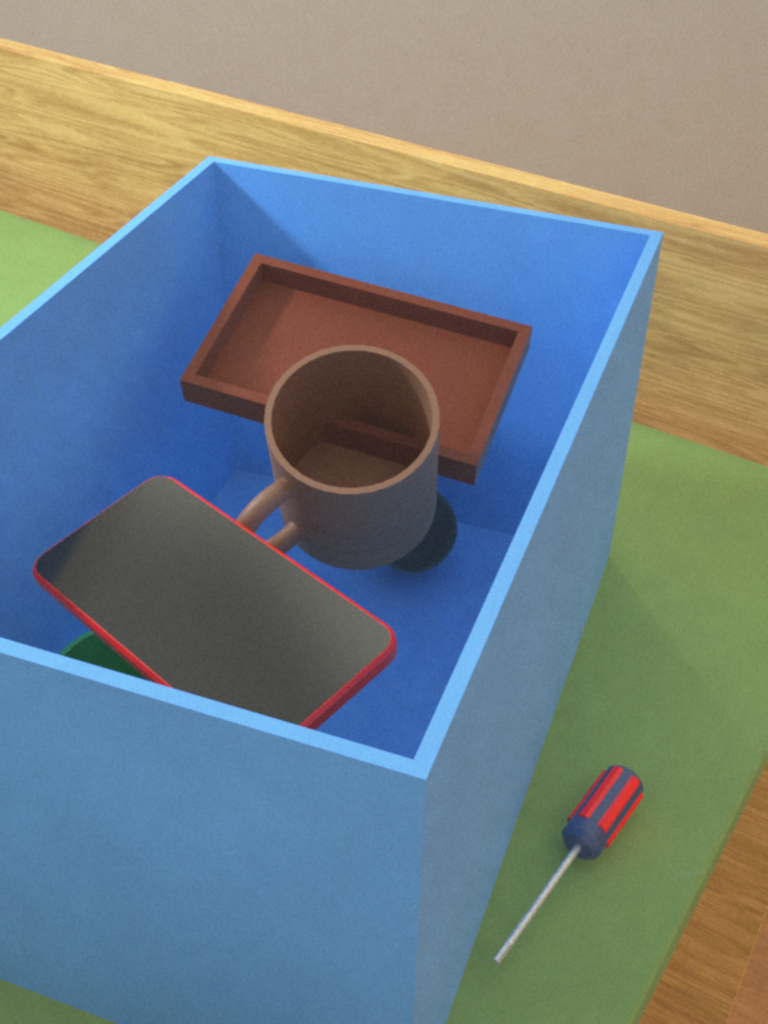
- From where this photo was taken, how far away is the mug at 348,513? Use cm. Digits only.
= 54.1
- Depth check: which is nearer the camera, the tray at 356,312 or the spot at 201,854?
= spot at 201,854
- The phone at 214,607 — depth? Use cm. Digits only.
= 49.6
